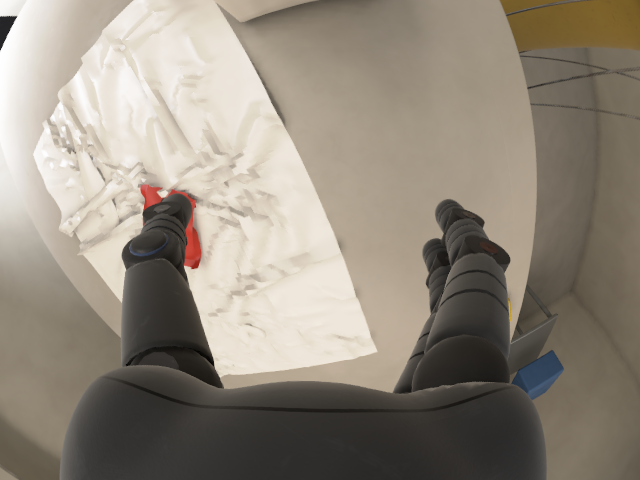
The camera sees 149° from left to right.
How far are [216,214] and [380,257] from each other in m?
0.327

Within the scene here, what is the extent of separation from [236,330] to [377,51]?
67.5 centimetres

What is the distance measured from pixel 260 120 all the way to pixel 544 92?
67.51 inches

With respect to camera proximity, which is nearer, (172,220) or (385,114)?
(172,220)

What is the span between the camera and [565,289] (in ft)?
5.617

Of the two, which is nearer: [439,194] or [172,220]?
[172,220]

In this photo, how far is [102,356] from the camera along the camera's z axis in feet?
3.976

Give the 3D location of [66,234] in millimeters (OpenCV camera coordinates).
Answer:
(-745, -16, 447)

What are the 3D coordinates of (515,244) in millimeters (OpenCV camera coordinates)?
(478, 11, 470)

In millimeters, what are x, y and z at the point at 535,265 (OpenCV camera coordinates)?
(1823, 216, 1513)

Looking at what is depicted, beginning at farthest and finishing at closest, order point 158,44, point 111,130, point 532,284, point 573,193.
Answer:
point 532,284 → point 573,193 → point 111,130 → point 158,44

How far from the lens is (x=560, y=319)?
1.589 metres

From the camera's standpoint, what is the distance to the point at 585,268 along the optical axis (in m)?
1.441

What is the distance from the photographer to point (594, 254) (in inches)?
50.47

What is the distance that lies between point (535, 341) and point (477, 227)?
185.4 centimetres

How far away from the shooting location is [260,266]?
0.486m

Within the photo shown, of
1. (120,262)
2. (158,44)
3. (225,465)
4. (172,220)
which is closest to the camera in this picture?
(225,465)

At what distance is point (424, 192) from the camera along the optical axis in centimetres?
41.2

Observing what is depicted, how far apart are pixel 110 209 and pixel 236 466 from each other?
0.610 metres

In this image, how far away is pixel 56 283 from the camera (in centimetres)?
102.9

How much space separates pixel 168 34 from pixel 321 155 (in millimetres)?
358

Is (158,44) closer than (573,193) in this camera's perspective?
Yes

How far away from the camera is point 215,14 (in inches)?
9.81
